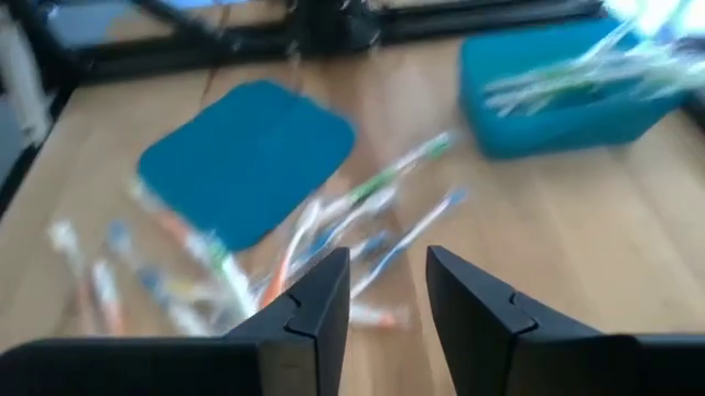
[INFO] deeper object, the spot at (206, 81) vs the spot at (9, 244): spot at (206, 81)
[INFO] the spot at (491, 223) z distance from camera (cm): 32
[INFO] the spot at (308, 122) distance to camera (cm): 41
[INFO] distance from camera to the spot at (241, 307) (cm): 26
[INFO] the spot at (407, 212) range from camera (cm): 33
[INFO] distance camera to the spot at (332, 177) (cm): 36
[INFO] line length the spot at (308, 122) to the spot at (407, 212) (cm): 16
